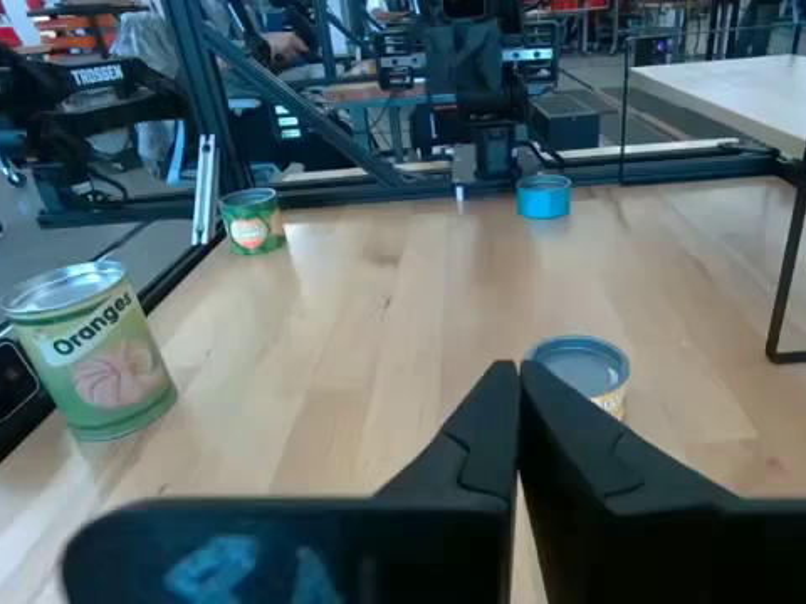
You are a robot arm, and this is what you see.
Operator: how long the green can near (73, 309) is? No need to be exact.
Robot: About 5 in
